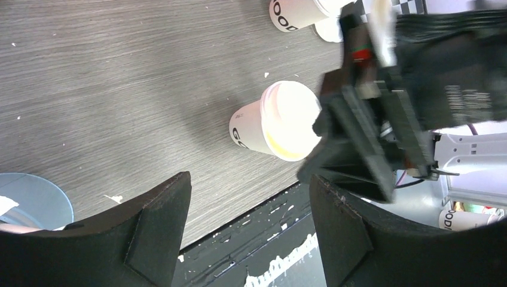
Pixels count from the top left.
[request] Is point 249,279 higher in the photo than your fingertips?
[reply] No.
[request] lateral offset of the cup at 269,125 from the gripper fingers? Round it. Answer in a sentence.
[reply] For the fingers to line up with the cup at 269,125, the hand should shift 2 centimetres right.
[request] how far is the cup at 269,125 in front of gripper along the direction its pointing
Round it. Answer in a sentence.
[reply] Along the gripper's pointing direction, the cup at 269,125 lies ahead of the fingertips by 12 centimetres.
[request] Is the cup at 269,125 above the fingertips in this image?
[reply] Yes.
